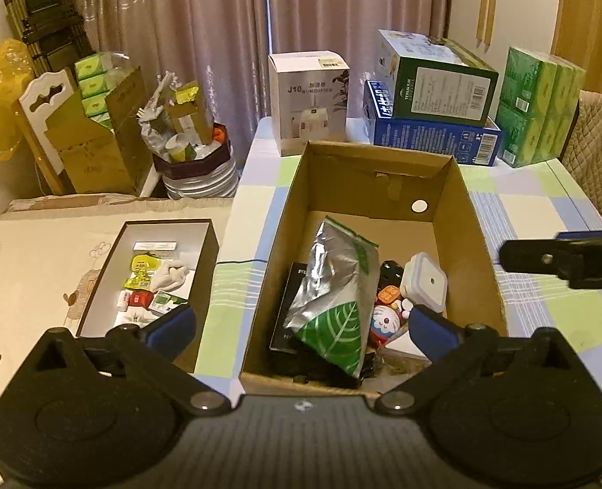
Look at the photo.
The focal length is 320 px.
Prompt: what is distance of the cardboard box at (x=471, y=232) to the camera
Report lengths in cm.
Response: 33.2

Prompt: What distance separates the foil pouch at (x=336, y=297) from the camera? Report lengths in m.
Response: 0.288

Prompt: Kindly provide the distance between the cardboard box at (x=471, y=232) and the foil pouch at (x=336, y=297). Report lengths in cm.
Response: 17.7

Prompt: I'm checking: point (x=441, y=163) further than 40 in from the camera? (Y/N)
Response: N

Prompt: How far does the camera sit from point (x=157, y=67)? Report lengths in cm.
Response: 136.7

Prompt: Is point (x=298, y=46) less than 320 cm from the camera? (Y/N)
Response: Y

